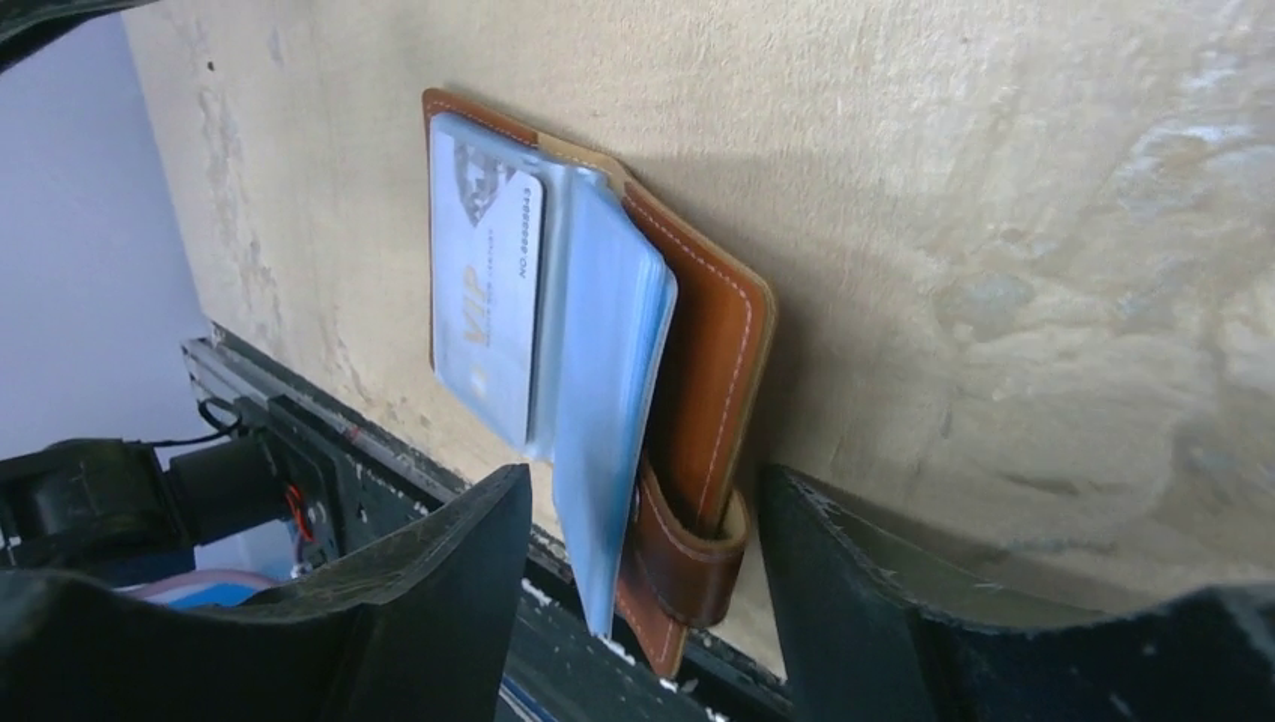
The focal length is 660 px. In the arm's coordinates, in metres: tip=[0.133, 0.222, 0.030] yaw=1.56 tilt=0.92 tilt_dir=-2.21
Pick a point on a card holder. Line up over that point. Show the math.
Card holder: at (687, 515)
Where the gripper would land: (641, 485)
Error right in the picture ≈ 0.021 m
Error up in the picture ≈ 0.004 m
Picture right, in the arm's axes = (cos(yaw), sin(yaw)) = (cos(1.56), sin(1.56)) = (0.011, 1.000)
Picture up, in the arm's axes = (-sin(yaw), cos(yaw)) = (-1.000, 0.011)
Move = error right × picture right + error up × picture up = 0.021 × (0.011, 1.000) + 0.004 × (-1.000, 0.011) = (-0.004, 0.021) m
Goal = tip + move = (0.133, 0.222) + (-0.004, 0.021) = (0.129, 0.243) m
Length of the move = √((-0.004)² + 0.021²) = 0.021 m
Lined up already (within 0.02 m)? 0.021 ≥ 0.02, so no
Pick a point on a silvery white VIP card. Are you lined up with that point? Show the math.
Silvery white VIP card: at (484, 196)
Where the gripper would land: (641, 485)
Error right in the picture ≈ -0.072 m
Error up in the picture ≈ 0.060 m
Picture right, in the arm's axes = (cos(yaw), sin(yaw)) = (cos(1.56), sin(1.56)) = (0.011, 1.000)
Picture up, in the arm's axes = (-sin(yaw), cos(yaw)) = (-1.000, 0.011)
Move = error right × picture right + error up × picture up = -0.072 × (0.011, 1.000) + 0.060 × (-1.000, 0.011) = (-0.061, -0.071) m
Goal = tip + move = (0.133, 0.222) + (-0.061, -0.071) = (0.072, 0.151) m
Length of the move = √((-0.061)² + (-0.071)²) = 0.094 m
Lined up (within 0.02 m)? 0.094 ≥ 0.02, so no
